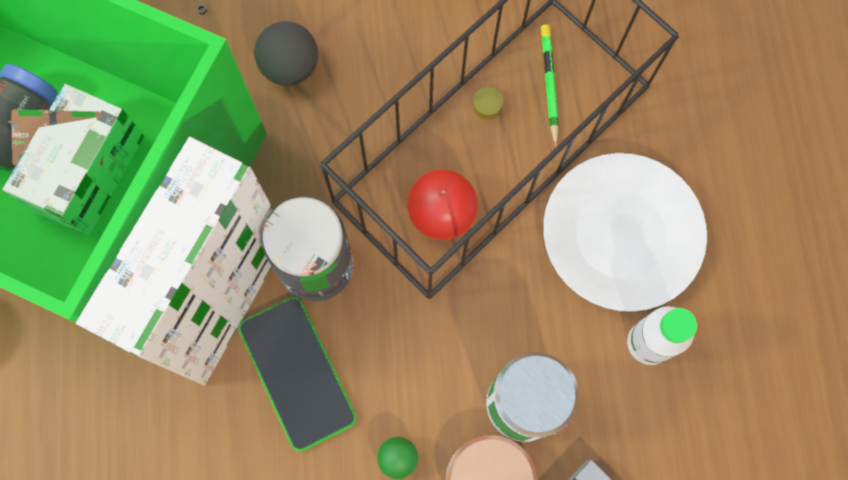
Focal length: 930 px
| 3D distance between the can located at (532,397) and the jar located at (19,97) | 0.58 m |
| the plate located at (625,232) range from camera | 0.96 m |
| the jar located at (19,97) distance from viewpoint | 0.93 m |
| line length the plate located at (625,232) to the cap located at (487,103) | 0.20 m |
| the cap located at (487,103) rearward offset from the can located at (532,397) | 0.17 m |
| measured depth of the point at (248,255) | 0.85 m |
